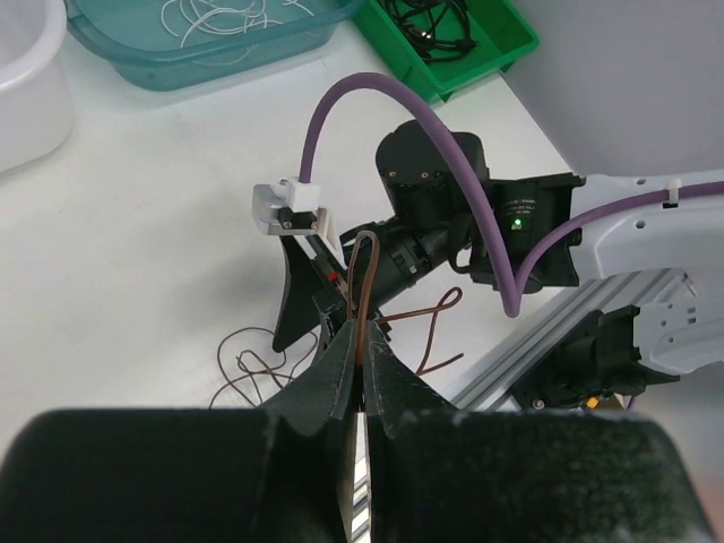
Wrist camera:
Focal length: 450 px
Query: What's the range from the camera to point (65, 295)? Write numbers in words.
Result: forty-three centimetres
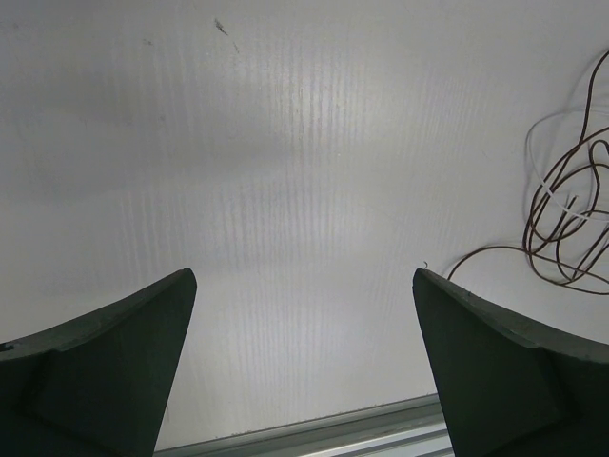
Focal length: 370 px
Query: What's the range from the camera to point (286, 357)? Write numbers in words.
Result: twenty-six centimetres
